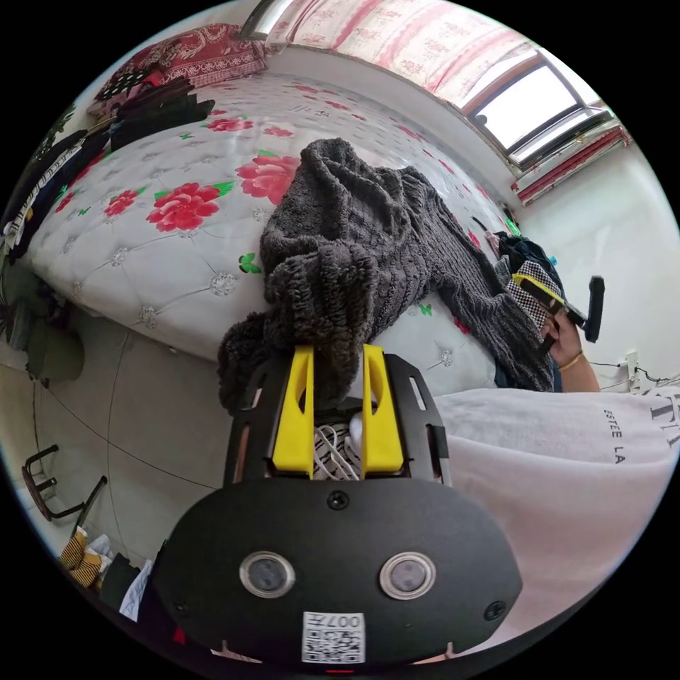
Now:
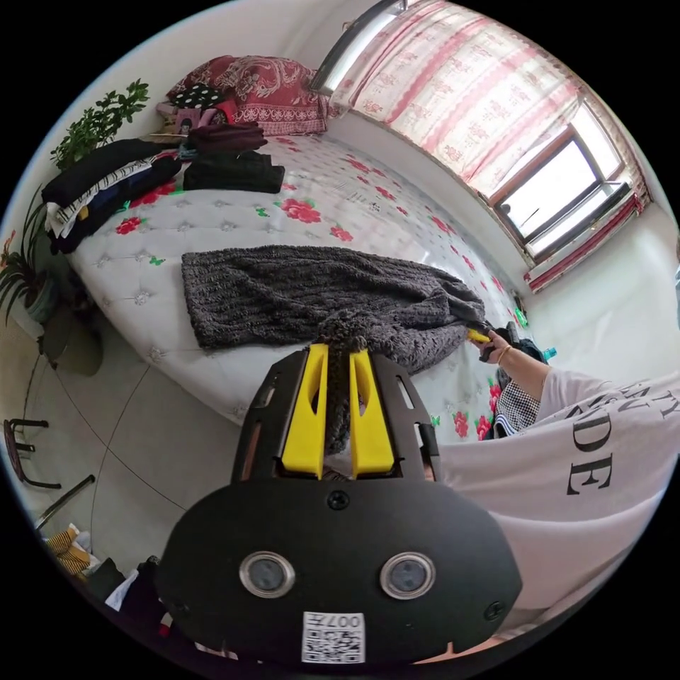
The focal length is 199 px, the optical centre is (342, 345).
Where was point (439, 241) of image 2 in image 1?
[408, 144]
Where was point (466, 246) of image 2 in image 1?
[442, 154]
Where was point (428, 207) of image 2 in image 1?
[392, 118]
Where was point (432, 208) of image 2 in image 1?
[397, 119]
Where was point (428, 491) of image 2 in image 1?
on the gripper
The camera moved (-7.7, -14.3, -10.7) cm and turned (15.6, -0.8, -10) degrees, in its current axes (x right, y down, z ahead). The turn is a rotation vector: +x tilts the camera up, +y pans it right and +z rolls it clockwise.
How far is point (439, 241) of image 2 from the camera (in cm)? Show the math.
In image 1: (408, 144)
Lens distortion: too large to triangulate
Depth ~ 108.8 cm
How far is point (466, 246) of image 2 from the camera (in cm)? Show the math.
In image 1: (442, 154)
Lens distortion: too large to triangulate
Depth ~ 142.5 cm
